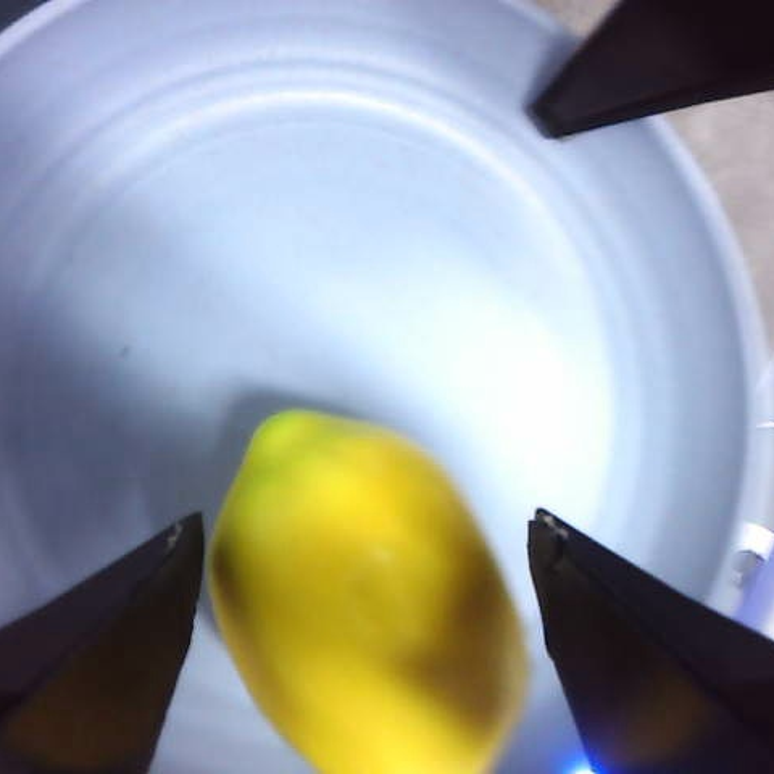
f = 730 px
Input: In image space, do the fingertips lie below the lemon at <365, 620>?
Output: No.
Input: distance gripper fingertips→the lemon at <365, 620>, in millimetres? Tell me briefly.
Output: About 15 millimetres from the lemon at <365, 620>.
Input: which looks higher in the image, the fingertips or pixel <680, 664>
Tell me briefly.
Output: The fingertips are higher in the image.
